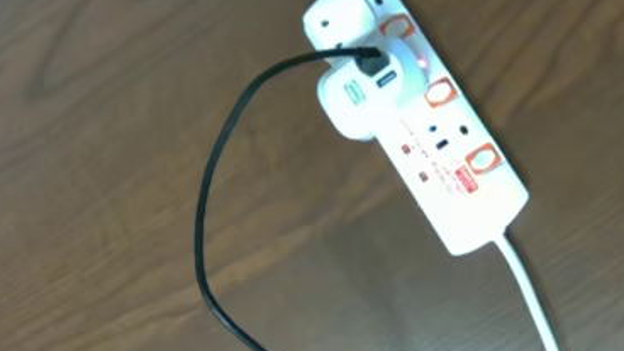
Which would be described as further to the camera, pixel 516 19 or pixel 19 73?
pixel 19 73

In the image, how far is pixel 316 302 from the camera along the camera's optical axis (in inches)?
16.53

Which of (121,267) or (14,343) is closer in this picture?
(121,267)

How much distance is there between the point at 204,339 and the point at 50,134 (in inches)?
8.98

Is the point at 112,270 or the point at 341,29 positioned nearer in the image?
the point at 341,29

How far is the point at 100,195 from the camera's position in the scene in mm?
489

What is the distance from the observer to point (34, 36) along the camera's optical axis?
0.52 metres

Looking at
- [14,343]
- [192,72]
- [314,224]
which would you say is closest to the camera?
[314,224]

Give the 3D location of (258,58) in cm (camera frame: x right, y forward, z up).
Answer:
(-4.0, 44.3, 9.1)

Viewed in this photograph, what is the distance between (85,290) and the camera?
1.612 feet

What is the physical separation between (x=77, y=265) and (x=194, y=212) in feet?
0.41

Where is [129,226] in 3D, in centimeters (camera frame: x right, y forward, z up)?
(-15.2, 47.8, -4.4)

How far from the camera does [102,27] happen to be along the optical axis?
1.619 feet

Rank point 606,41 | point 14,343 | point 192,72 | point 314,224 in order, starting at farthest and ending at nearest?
point 14,343, point 192,72, point 314,224, point 606,41

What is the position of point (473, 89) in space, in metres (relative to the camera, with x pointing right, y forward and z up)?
(0.117, 0.389, 0.062)

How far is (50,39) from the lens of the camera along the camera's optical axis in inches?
20.16

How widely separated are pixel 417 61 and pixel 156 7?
0.759ft

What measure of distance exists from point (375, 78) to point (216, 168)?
0.536 ft

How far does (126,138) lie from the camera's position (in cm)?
48.2

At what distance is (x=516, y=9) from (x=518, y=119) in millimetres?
78

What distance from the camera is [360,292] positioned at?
0.41 meters

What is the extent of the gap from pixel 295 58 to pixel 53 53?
231 millimetres

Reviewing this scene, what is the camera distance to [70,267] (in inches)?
19.58
